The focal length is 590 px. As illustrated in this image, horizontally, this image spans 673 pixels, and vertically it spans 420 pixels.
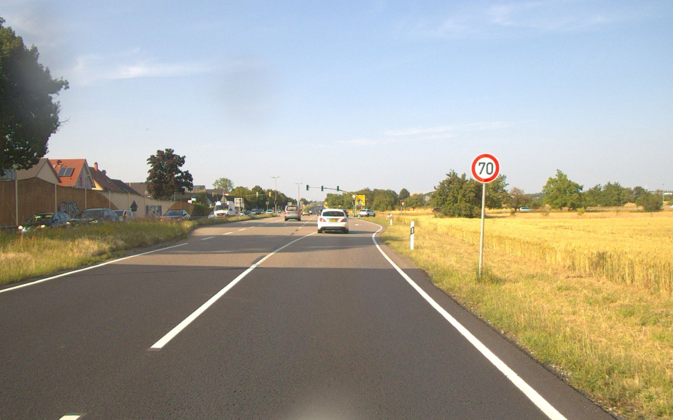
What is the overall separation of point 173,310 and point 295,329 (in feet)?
7.45

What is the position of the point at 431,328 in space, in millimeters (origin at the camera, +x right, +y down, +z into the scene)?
(1231, 1456, 7624)

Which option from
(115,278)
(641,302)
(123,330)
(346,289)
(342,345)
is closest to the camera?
(342,345)

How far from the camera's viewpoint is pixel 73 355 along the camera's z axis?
603 cm

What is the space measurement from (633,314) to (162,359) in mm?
6264

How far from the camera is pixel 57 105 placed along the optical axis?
43751 mm

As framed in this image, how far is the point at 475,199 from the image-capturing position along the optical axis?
69.2 metres

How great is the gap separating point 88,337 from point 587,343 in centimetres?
577

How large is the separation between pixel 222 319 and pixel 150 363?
2.32 metres

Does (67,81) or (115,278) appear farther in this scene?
(67,81)

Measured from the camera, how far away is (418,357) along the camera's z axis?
19.8 feet

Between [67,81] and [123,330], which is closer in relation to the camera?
[123,330]

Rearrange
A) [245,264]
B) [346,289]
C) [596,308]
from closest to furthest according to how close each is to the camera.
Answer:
[596,308] < [346,289] < [245,264]

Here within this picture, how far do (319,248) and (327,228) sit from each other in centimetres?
1175

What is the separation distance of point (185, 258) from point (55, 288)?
630cm

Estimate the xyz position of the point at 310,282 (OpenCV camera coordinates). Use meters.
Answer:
(-0.53, 1.41, 12.01)

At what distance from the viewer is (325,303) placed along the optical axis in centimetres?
953

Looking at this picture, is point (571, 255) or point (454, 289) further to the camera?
point (571, 255)

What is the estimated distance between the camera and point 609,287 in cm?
1186

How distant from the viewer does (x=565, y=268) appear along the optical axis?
16.2 m

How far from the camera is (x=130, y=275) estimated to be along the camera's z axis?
42.0 ft

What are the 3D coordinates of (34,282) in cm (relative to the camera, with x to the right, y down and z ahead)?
(-595, 135, 1172)

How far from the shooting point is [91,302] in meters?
9.33
